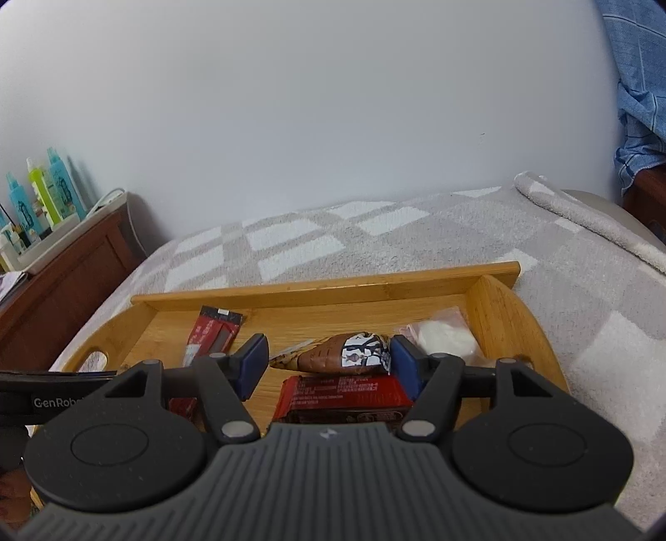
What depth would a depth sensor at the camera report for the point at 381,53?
36.5 centimeters
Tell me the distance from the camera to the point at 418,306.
21.2 centimeters
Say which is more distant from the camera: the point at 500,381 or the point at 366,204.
the point at 366,204
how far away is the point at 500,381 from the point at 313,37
47.5 centimeters
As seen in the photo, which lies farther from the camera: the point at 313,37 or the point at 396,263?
the point at 313,37
